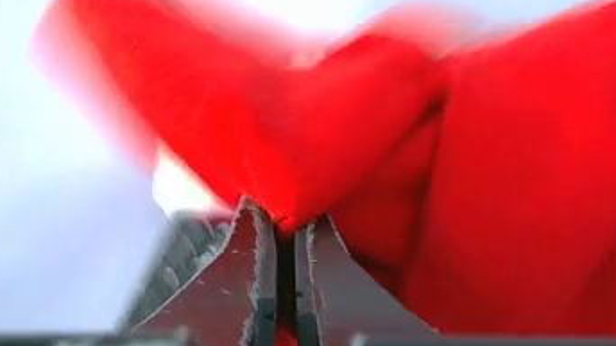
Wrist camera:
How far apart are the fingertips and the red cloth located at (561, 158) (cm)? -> Approx. 6.1 cm
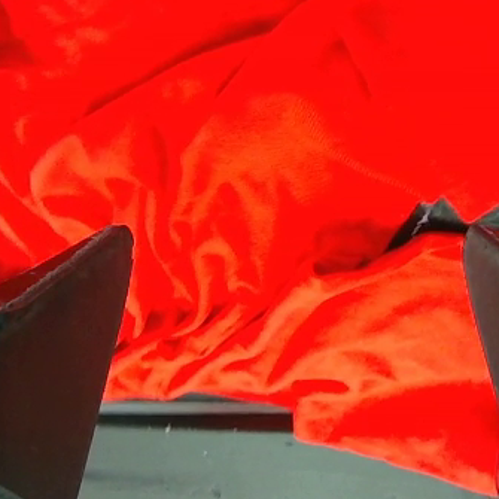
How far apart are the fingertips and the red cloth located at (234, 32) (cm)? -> Approx. 10.1 cm
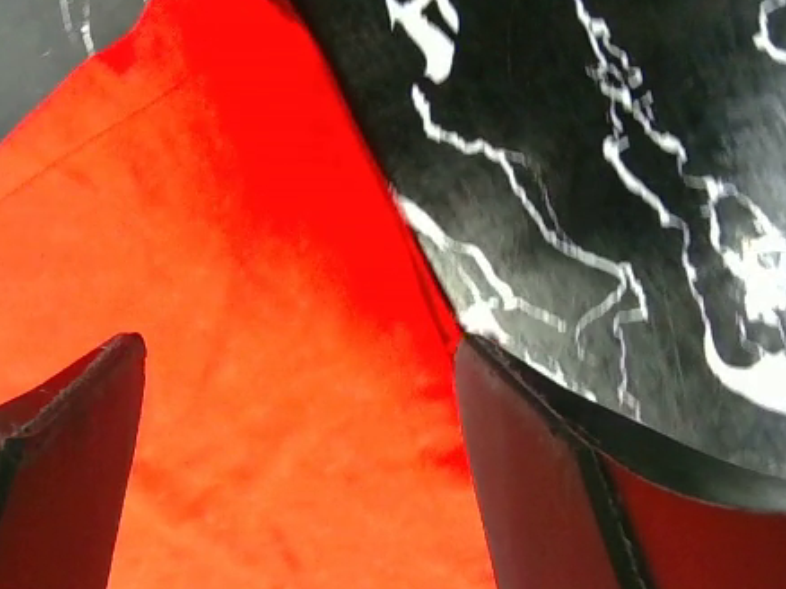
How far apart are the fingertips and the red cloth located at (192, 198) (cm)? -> Approx. 6.6 cm
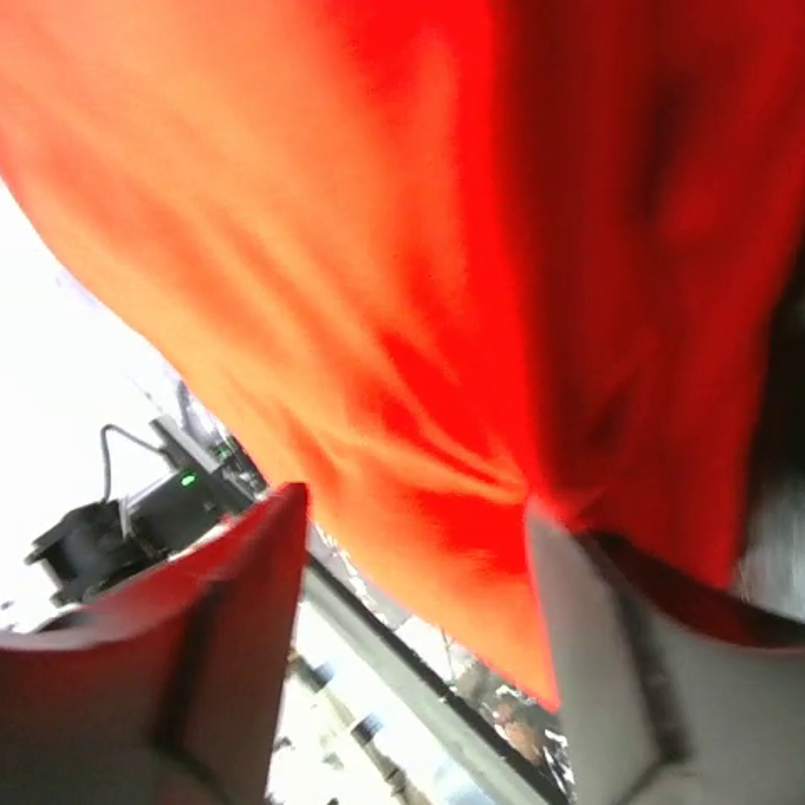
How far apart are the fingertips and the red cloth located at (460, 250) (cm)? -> Approx. 6.7 cm
